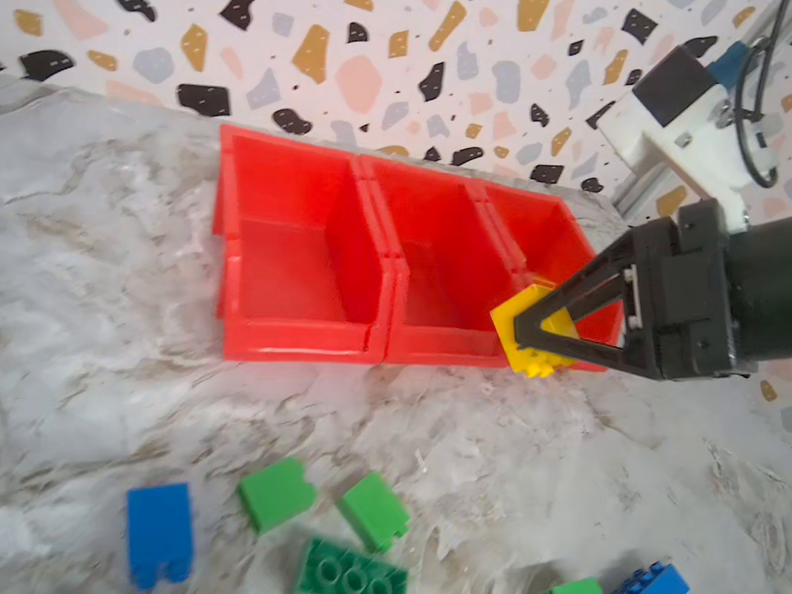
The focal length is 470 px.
In the displayed image, does the blue lego at column 162, row 533 lie down or up relative to the yellow lego at column 509, row 321?
Down.
Going by the image alone, is the blue lego at column 162, row 533 on the right or the left of the yellow lego at column 509, row 321?
Left.
Does the blue lego at column 162, row 533 come in narrower than 20 millimeters?
No.
